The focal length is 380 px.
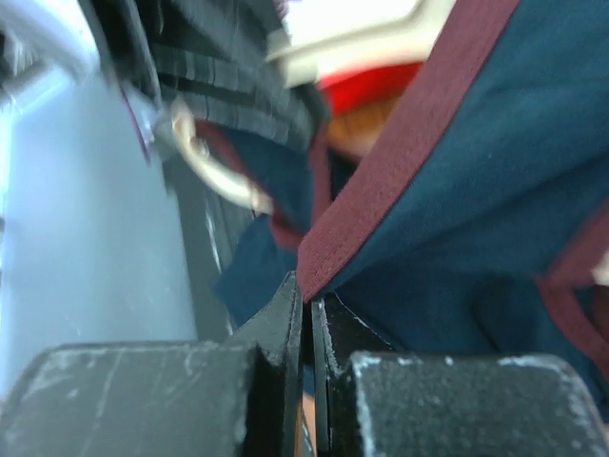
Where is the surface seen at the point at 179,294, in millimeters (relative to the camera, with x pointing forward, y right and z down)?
(479, -170, 77)

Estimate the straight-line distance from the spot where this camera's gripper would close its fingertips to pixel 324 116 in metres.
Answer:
0.079

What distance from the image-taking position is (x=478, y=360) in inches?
1.31

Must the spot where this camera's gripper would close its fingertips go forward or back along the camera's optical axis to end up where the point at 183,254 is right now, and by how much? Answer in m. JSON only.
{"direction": "forward", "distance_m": 0.345}

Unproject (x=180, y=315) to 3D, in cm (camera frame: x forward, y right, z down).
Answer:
(47.0, -16.6, 10.2)

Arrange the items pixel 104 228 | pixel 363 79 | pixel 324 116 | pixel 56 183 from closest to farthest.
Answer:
pixel 324 116 < pixel 363 79 < pixel 104 228 < pixel 56 183

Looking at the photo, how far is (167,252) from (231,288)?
4.85 inches

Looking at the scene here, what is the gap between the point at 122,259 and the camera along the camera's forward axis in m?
0.534

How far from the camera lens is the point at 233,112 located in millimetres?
180

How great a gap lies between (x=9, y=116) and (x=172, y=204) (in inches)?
21.21

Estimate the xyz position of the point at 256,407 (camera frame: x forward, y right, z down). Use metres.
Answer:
(0.040, -0.006, 0.018)

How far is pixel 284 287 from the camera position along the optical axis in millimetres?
123

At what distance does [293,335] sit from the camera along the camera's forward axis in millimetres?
85

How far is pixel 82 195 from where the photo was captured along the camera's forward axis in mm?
608

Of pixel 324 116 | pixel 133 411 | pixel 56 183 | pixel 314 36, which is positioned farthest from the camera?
pixel 56 183

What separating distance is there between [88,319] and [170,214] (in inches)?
7.55

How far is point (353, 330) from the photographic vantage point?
0.087m

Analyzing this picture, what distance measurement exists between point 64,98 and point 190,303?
1.752 ft

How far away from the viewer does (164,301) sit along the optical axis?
1.591ft

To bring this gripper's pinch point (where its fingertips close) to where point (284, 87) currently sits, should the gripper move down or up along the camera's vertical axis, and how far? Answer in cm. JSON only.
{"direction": "up", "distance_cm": 8.1}

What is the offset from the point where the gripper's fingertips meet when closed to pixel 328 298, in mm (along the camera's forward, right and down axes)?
(-40, 6, 1)

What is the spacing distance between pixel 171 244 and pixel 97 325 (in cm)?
15.8

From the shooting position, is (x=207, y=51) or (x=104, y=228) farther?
(x=104, y=228)

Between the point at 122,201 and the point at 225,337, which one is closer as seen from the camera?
the point at 225,337

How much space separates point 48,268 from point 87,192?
0.134 m

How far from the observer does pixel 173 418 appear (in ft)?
0.099

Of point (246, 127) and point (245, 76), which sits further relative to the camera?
point (246, 127)
